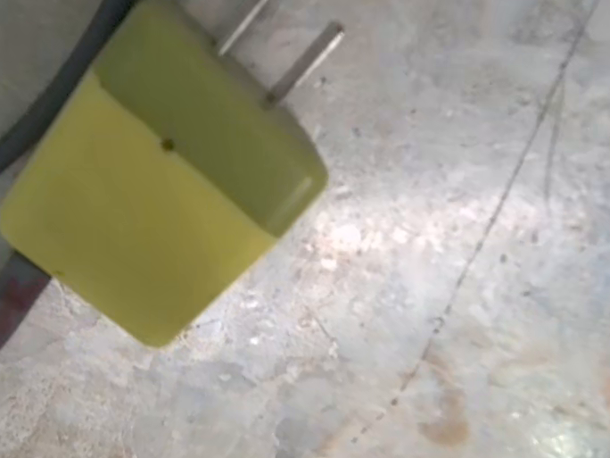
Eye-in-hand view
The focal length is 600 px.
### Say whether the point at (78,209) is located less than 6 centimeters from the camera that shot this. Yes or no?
No.

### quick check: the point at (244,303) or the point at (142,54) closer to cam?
point at (142,54)

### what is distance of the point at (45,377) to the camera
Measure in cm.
13.4

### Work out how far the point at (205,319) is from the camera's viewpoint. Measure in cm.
13.5

